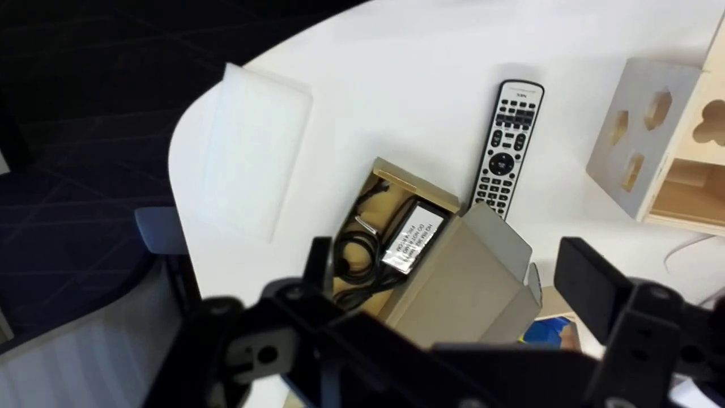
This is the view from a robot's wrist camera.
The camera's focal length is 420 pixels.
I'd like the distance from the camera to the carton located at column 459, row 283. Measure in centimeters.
Somewhere near 51.2cm.
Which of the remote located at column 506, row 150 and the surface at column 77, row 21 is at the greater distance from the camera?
The surface at column 77, row 21 is more distant.
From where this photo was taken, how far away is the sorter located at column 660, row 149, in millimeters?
It's roughly 377mm from the lens.
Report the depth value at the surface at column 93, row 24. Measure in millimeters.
1323mm.
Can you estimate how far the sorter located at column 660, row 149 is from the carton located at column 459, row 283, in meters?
About 0.251m.
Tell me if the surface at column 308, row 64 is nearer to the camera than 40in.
Yes.
